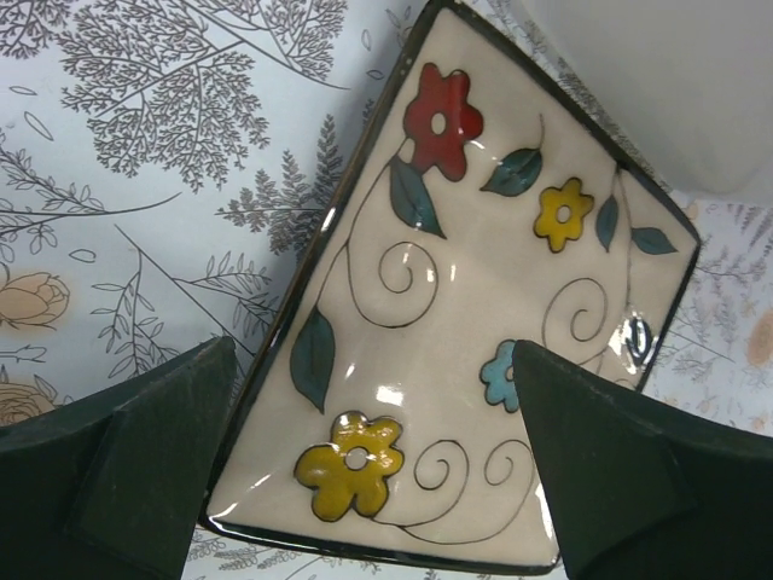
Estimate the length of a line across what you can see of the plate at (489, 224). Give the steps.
Actual span ≈ 21.3 cm
Opposite edges: (361, 557), (575, 106)
Span in the image = sqrt((575 - 361)^2 + (557 - 106)^2) = 499 px
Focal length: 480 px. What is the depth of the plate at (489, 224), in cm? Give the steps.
Distance from the camera = focal length * actual span / span in the image = 480 * 21.3 / 499 = 20.5 cm
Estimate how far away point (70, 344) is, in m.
0.151
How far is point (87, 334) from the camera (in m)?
0.153
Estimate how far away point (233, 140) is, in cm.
16.1
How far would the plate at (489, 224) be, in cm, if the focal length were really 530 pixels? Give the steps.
Distance from the camera = focal length * actual span / span in the image = 530 * 21.3 / 499 = 22.6 cm
